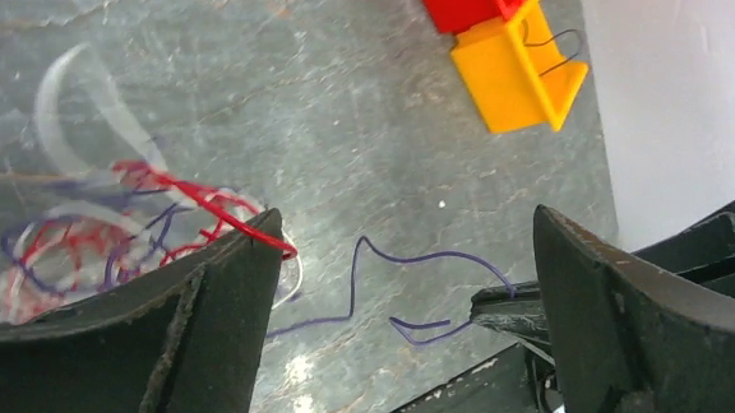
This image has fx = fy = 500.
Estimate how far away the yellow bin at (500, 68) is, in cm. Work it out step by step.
True span ≈ 12.2 cm
Opposite edges: (502, 19), (558, 131)
Span in pixels = sqrt((558 - 502)^2 + (131 - 19)^2) = 125 px
Depth = focal length * true span / span in pixels = 500 * 12.2 / 125 = 48.8 cm
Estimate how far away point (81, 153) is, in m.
0.243
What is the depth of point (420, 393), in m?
0.397
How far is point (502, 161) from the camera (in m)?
0.553
